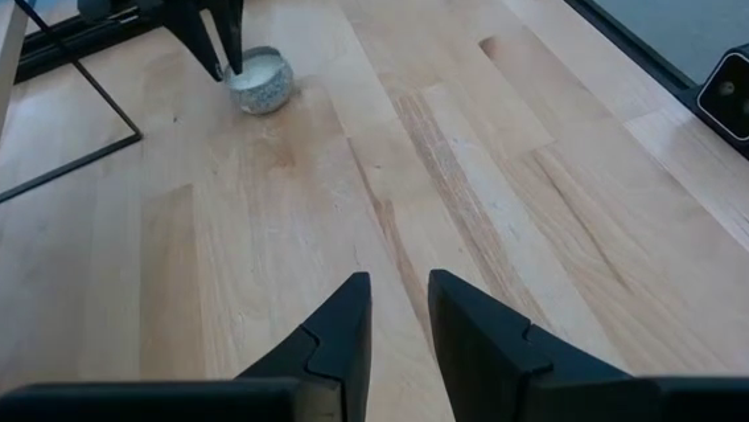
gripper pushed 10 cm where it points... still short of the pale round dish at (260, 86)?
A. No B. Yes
B
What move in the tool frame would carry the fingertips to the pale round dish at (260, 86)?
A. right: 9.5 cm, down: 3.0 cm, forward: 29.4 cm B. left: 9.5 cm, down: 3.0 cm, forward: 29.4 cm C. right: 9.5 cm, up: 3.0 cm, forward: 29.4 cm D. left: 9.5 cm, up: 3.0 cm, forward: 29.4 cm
D
